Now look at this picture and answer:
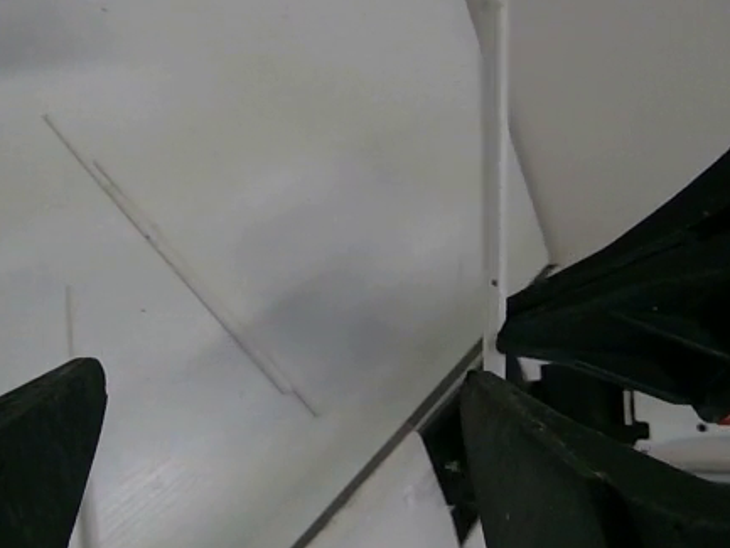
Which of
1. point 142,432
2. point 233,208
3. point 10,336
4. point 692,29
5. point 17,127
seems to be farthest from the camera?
point 692,29

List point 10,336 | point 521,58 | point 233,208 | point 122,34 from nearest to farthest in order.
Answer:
point 10,336 → point 122,34 → point 233,208 → point 521,58

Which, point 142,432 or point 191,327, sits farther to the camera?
point 191,327

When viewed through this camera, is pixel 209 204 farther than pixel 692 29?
No

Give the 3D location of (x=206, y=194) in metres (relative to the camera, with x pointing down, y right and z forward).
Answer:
(-0.052, -0.105, 0.432)

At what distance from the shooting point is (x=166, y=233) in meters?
0.400

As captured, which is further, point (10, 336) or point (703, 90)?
point (703, 90)

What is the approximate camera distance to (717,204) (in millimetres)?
214

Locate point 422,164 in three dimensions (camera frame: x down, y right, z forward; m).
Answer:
(-0.107, 0.054, 0.661)

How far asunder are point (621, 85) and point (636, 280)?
626 millimetres

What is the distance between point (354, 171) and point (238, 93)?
13.2 cm

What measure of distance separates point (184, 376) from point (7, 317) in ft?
0.366

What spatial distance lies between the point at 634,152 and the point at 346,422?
49.3 cm

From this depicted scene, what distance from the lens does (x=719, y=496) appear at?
0.260 ft

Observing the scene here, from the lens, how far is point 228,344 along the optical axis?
422 millimetres

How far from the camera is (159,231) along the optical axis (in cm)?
39.6

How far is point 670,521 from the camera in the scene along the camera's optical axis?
6.6 cm

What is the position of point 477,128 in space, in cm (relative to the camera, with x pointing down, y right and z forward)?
(-16.6, 12.8, 78.2)

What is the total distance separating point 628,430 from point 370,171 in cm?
29.8

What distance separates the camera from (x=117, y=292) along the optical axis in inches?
14.36

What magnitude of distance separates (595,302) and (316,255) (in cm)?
31.7

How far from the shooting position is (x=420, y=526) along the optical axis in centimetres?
54.4

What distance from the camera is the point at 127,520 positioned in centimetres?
34.3
